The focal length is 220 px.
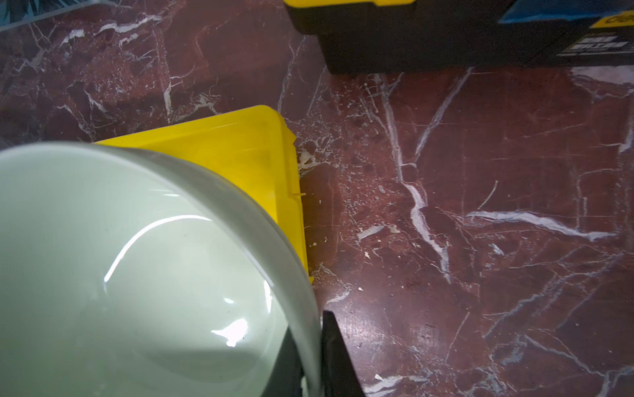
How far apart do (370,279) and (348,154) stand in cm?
14.3

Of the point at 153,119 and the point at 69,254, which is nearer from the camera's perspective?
the point at 69,254

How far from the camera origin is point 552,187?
0.755 ft

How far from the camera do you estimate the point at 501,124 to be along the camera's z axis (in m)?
0.239

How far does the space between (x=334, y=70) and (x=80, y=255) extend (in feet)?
0.862

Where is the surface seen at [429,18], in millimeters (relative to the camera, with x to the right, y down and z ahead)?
(81, -112, 153)

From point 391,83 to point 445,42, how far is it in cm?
7.5

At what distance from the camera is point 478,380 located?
247 mm

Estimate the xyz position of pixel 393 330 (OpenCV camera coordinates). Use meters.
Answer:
(0.098, 0.153, 0.266)

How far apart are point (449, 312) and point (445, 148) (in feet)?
0.570

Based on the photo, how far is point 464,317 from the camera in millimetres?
250

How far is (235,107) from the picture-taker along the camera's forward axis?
30.7 centimetres

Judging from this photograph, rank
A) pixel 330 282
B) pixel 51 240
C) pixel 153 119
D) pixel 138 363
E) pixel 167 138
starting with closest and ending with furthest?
pixel 51 240 → pixel 138 363 → pixel 167 138 → pixel 330 282 → pixel 153 119

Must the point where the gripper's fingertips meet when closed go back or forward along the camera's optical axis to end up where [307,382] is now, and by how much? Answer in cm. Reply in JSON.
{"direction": "back", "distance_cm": 2.8}

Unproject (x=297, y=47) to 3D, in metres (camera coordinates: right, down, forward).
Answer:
(-0.017, -0.176, 0.286)

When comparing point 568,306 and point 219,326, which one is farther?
point 568,306

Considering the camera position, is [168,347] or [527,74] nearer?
[168,347]

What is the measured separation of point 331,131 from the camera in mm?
278

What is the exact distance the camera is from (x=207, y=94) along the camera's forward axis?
1.037 ft

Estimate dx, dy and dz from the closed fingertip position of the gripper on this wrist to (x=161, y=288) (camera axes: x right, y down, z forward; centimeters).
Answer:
(-8.2, -0.1, 3.0)

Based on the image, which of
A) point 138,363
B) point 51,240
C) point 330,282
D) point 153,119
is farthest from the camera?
point 153,119

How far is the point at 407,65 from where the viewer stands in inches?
9.29

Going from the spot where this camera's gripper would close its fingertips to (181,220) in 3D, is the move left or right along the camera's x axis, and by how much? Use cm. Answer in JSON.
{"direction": "left", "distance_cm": 6.3}

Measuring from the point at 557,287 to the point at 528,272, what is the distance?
0.092 feet

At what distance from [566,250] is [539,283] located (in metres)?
0.041

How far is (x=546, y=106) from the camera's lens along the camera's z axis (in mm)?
230

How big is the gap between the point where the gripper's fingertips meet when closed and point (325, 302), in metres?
0.204
